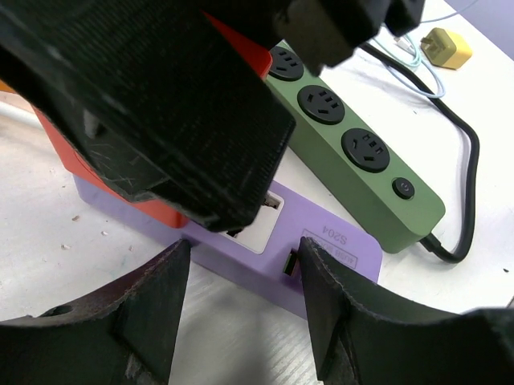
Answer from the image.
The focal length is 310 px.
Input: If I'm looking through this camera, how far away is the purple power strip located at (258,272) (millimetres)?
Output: 143 millimetres
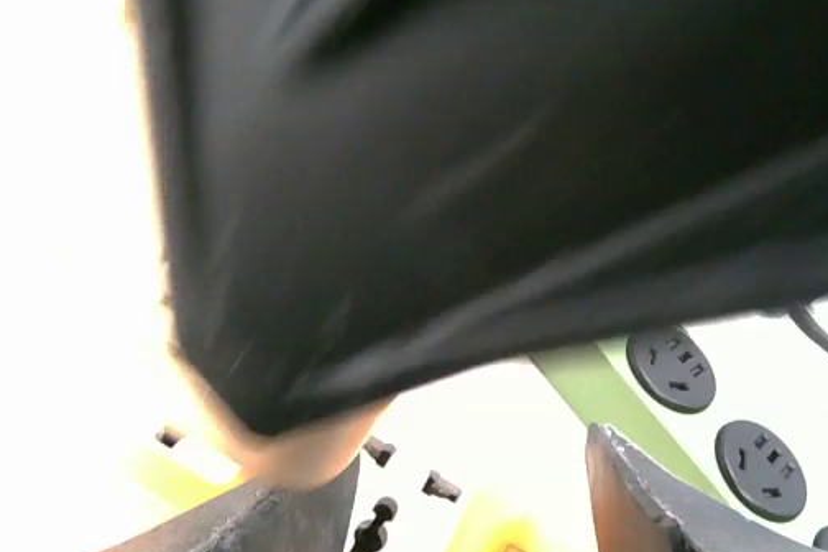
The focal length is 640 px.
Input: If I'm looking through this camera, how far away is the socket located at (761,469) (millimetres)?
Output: 205 millimetres
